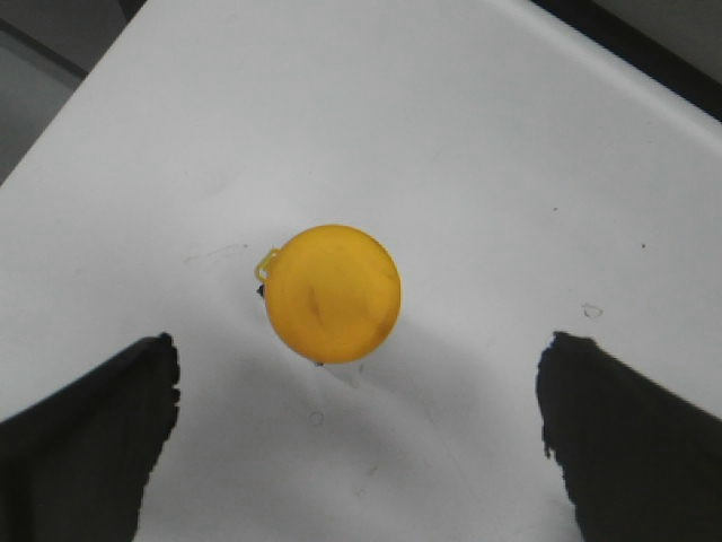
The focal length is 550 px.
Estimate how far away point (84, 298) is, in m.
0.21
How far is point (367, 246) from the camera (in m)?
0.16
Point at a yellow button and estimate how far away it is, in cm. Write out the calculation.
Pixel: (334, 293)
Edges: (274, 330), (393, 258)
Apparent size = √((393 - 274)² + (330 - 258)²) = 139 px
True size ≈ 3.9 cm
Distance = focal length · true size / apparent size = 550 · 3.9 / 139 = 15.4 cm
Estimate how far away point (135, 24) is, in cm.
23.7
